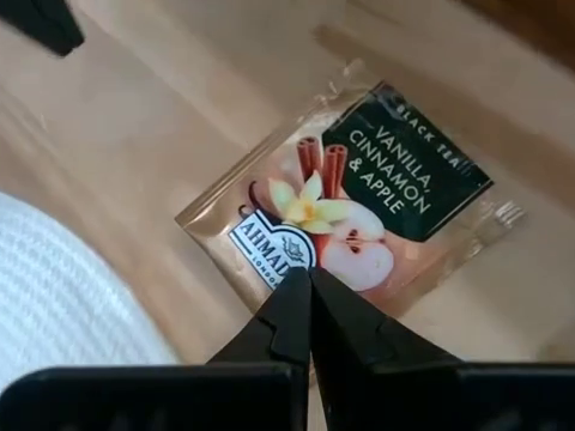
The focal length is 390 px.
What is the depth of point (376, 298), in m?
0.091
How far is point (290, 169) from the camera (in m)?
0.100
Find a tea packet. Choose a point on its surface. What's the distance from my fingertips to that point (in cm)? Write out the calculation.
Where the fingertips would meet: pixel (312, 282), depth ≈ 10.9 cm
Tea packet: pixel (358, 198), depth ≈ 9.6 cm
Forward = object depth - fingertip depth = 9.6 - 10.9 = -1.3 cm
Right of the fingertips ≈ 1.0 cm
Down from the fingertips ≈ -2.3 cm
Distance = √(forward² + right² + down²) = √((-1.3)² + 1.0² + (-2.3)²) = 2.8 cm
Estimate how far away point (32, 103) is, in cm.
12.1
